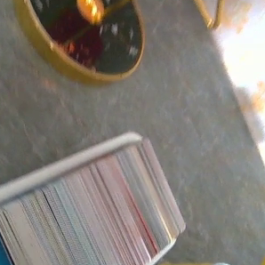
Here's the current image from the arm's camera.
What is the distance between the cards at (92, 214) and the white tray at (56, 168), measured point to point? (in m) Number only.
0.042

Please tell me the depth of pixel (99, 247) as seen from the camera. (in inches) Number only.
9.1

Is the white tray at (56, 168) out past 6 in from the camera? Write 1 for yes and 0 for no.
1

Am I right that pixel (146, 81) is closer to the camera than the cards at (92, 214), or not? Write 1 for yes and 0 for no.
0

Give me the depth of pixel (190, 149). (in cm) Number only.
44.4

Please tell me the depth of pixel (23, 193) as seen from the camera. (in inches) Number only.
8.3

